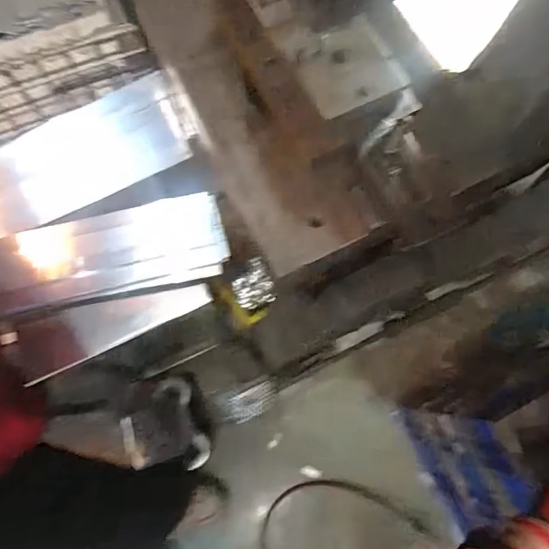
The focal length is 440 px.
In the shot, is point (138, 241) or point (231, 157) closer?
point (231, 157)

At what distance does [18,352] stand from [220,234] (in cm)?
26.2

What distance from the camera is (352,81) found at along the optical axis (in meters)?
0.354

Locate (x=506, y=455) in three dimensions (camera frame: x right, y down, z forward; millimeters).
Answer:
(317, 247, 620)

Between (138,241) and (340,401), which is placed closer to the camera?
(138,241)

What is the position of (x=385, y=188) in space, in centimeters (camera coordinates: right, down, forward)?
(8.9, -7.0, 35.0)

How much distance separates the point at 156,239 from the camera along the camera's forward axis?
49.6cm

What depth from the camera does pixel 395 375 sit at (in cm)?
101.7

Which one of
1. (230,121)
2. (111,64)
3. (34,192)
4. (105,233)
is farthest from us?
(111,64)

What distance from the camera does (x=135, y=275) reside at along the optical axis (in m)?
0.493

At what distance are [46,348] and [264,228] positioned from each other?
0.962 feet

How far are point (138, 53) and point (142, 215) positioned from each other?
15.75 inches

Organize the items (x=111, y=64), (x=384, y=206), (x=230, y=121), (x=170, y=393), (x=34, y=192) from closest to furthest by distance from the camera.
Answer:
(x=384, y=206) → (x=230, y=121) → (x=34, y=192) → (x=111, y=64) → (x=170, y=393)

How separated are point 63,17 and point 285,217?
1.058 meters

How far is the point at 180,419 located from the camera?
0.885m

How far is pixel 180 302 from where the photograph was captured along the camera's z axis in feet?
1.726

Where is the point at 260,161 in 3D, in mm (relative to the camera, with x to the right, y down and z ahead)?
(-13, -106, 405)

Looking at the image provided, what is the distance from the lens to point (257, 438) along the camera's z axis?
98.3 centimetres

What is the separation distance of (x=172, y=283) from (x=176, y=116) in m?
0.244

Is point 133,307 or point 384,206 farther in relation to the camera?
point 133,307

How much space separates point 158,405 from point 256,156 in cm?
65.6

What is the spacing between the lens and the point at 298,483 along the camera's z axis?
0.976 meters

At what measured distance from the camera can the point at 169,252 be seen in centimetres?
49.7
